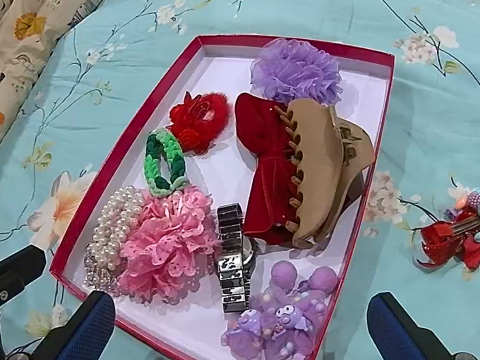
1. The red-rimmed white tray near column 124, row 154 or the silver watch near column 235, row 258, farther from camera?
red-rimmed white tray
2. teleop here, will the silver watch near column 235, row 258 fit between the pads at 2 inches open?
yes
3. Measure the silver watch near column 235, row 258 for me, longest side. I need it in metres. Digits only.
0.076
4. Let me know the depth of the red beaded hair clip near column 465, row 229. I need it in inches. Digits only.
7.1
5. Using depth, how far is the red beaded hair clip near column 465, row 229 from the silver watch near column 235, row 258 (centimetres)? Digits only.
16.2
